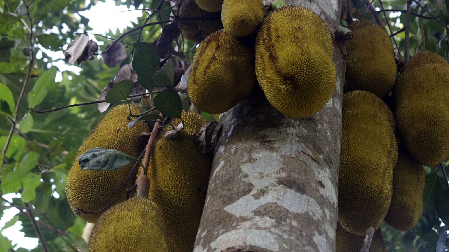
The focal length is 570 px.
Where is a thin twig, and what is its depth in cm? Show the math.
Position in the image: (87, 103)
Opposite edges: (26, 109), (161, 91)
Size in the image = sqrt((161 - 26)^2 + (109 - 91)^2) = 136 px
Physical size: about 38.3 cm
Depth = focal length * physical size / size in the image = 570 * 38.3 / 136 = 160.5 cm
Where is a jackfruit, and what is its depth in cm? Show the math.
Position in the image: (365, 161)
Opposite edges: (362, 234), (368, 92)
Size in the image = sqrt((368 - 362)^2 + (234 - 92)^2) = 142 px
Physical size: about 37.6 cm
Depth = focal length * physical size / size in the image = 570 * 37.6 / 142 = 150.9 cm
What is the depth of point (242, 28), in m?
1.381
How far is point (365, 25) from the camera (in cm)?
176.8
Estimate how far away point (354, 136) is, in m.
1.508
